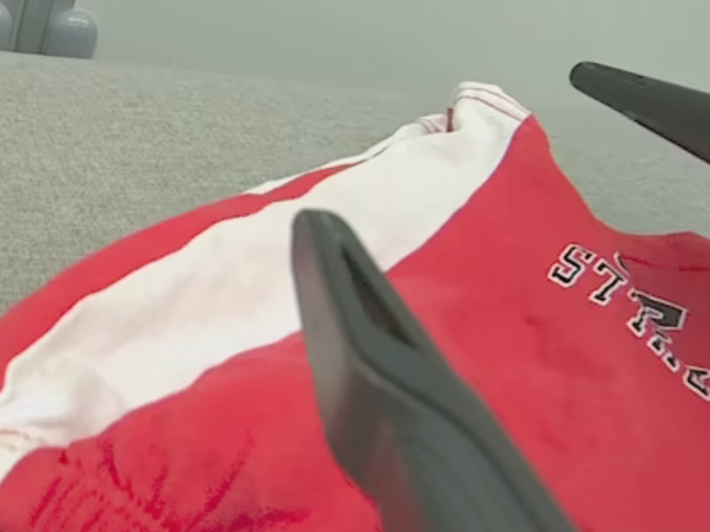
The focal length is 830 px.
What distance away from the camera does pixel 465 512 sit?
0.076 meters

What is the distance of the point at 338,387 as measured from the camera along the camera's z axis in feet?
0.303

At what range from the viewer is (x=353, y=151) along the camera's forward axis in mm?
353

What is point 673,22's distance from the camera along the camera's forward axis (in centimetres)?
92.1

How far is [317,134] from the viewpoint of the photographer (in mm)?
353

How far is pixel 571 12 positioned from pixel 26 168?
0.694 meters

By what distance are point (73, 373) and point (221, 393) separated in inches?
1.37

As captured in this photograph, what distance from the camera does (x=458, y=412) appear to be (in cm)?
8.4

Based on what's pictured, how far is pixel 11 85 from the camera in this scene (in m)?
0.286

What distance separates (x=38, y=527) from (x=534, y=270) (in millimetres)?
209

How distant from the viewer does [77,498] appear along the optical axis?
0.139m

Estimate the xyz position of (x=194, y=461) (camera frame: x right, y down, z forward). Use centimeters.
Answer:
(-3.3, 4.1, 17.5)

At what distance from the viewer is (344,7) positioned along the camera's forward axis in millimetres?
712

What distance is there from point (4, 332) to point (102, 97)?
14.6 centimetres

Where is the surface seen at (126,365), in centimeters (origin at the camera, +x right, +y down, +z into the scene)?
(-5.2, 2.4, 19.1)

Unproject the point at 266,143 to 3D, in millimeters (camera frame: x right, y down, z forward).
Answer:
(-33, -48, 329)
